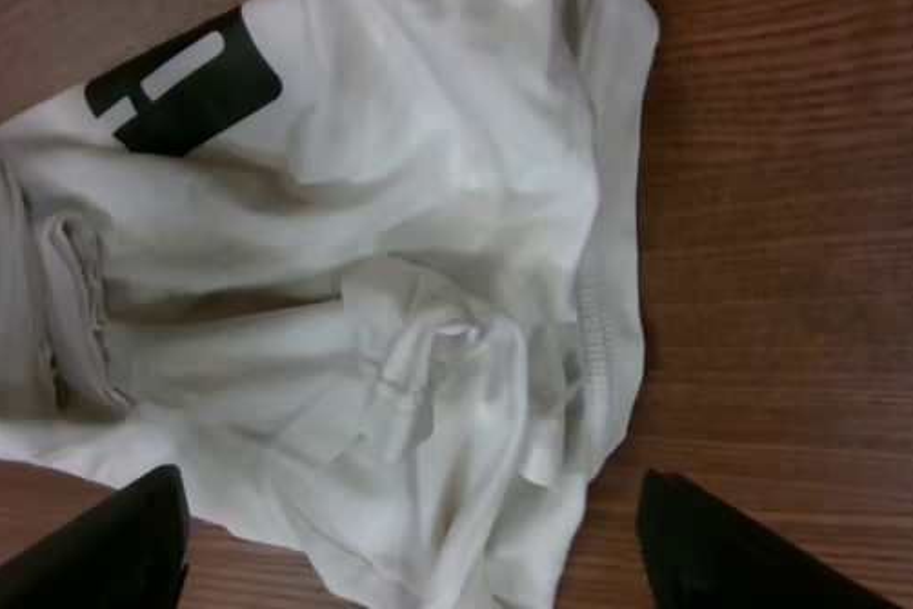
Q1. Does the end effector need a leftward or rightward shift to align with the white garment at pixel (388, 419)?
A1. Left, as far as I can tell.

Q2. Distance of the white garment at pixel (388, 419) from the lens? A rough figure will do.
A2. The camera is 8 inches from the white garment at pixel (388, 419).

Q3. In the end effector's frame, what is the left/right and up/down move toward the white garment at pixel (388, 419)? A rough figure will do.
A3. To center the white garment at pixel (388, 419) on the tool axis, the gripper moves 1 inch to the left and 2 inches down.

